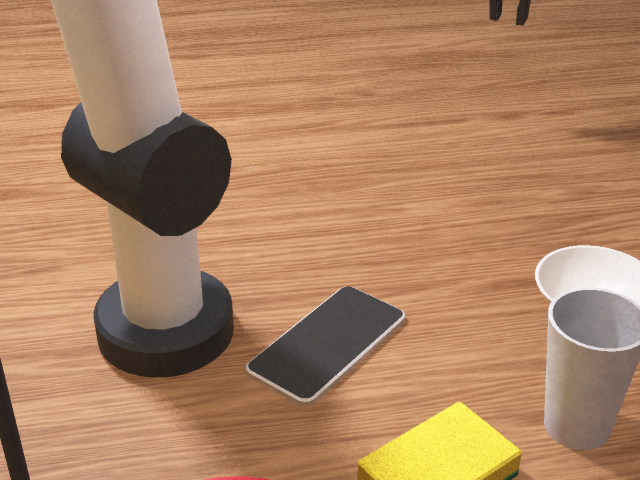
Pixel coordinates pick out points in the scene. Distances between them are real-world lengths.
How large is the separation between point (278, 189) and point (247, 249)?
0.115 m

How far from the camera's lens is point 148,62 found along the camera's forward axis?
69.8 centimetres

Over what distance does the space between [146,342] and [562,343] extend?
33.4 cm

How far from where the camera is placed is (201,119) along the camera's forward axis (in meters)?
1.213

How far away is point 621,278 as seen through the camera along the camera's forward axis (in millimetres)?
927

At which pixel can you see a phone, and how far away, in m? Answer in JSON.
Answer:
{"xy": [325, 345], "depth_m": 0.859}

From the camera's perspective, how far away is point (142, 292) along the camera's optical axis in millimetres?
814

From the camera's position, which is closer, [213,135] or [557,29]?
[213,135]

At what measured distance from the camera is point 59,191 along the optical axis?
1.079 m

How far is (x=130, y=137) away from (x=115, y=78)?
0.050 metres

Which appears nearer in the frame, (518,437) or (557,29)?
(518,437)

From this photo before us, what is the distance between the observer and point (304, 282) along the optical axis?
37.24 inches

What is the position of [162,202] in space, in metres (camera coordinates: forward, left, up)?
(0.743, 0.117, 0.028)

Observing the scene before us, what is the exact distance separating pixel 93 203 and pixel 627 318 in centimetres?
57.2

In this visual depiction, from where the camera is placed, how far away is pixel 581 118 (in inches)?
47.84

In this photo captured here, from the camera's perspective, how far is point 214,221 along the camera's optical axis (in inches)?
40.59

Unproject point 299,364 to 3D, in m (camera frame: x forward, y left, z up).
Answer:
(0.839, 0.017, -0.105)

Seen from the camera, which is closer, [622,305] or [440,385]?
[622,305]
